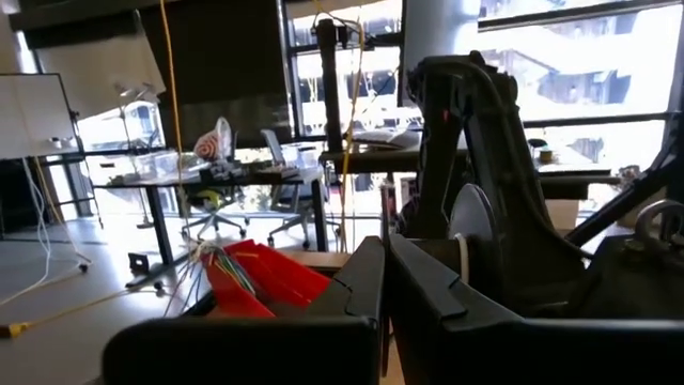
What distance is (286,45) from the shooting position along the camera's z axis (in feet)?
10.069

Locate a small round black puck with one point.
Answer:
(477, 218)

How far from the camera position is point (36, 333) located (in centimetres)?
223.9

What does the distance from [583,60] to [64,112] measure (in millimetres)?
4858

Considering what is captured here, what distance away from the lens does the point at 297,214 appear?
3.254 metres

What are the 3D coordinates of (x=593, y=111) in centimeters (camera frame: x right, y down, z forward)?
(190.5, -64.6, 262.1)

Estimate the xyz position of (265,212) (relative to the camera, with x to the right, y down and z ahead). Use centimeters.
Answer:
(-78.7, 16.1, 341.0)

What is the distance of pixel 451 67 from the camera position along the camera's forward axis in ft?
1.156

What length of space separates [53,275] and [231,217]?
161.4cm

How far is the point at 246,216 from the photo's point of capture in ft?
11.367

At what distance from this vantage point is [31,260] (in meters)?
3.419

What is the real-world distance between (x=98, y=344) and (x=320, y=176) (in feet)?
5.595

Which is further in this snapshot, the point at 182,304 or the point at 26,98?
the point at 26,98

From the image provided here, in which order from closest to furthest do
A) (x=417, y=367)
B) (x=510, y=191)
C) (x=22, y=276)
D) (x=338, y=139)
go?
(x=417, y=367)
(x=510, y=191)
(x=338, y=139)
(x=22, y=276)

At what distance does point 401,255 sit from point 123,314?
2.927m

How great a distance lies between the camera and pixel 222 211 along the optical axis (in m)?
3.590

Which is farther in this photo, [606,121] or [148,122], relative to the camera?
[148,122]

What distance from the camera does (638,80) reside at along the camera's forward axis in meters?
2.497
